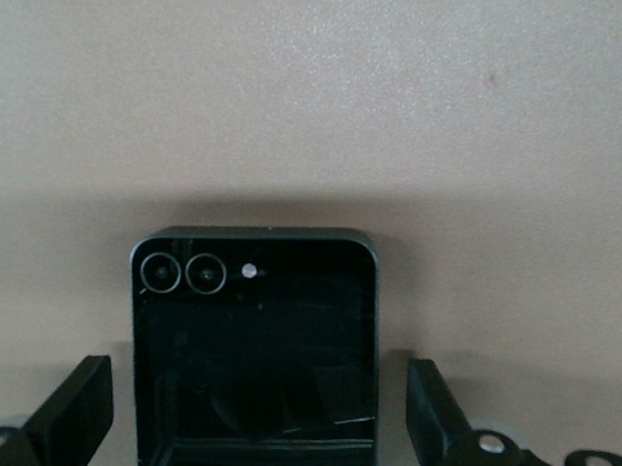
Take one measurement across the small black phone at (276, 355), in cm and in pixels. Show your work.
Actual size ≈ 6.8 cm
Opposite edges: (134, 355), (377, 355)
Size in pixels = 377 - 134 = 243 px
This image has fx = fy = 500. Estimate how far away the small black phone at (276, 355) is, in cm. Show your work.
Depth = focal length * actual size / size in pixels = 500 * 6.8 / 243 = 14.0 cm
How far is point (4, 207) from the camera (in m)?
0.16
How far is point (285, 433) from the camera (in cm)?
13.9
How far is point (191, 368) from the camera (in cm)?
14.0
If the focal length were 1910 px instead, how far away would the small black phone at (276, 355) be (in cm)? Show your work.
Depth = focal length * actual size / size in pixels = 1910 * 6.8 / 243 = 53.4 cm
